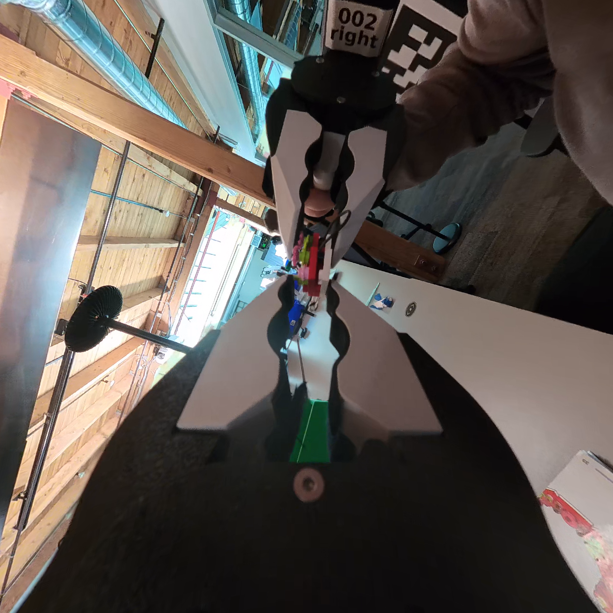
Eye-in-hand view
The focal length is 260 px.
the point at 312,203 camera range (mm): 223
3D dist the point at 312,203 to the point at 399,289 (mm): 462
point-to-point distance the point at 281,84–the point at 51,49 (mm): 3408
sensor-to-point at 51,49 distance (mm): 2084
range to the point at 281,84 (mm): 169
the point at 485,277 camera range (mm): 1431
